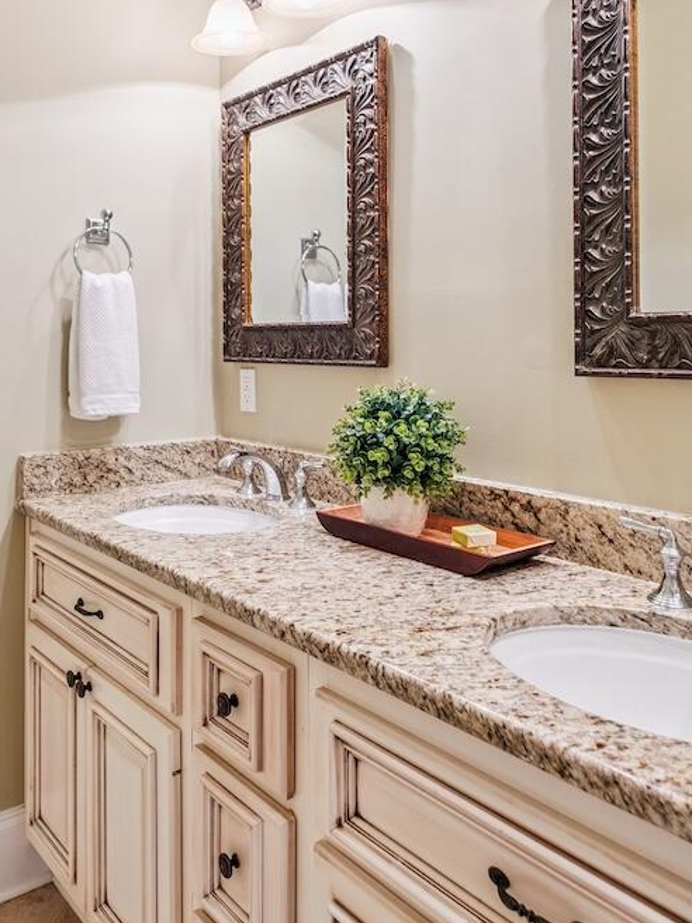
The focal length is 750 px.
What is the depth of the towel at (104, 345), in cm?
178.7
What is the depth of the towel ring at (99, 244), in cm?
179.5
